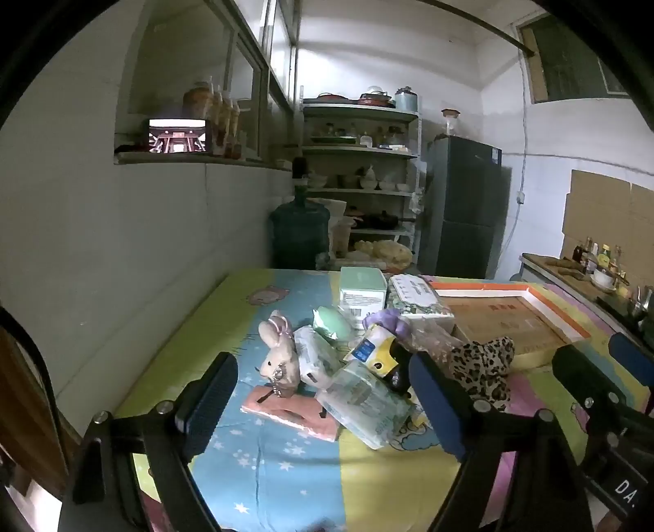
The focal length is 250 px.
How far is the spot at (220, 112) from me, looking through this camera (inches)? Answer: 16.6 in
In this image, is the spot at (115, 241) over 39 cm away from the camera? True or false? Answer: False
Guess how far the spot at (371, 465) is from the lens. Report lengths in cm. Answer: 17.2 cm
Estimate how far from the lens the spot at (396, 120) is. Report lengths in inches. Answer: 73.4 in
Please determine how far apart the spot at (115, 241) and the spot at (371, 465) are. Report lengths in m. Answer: 0.352 m
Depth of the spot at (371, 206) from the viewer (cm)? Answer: 219.7 cm
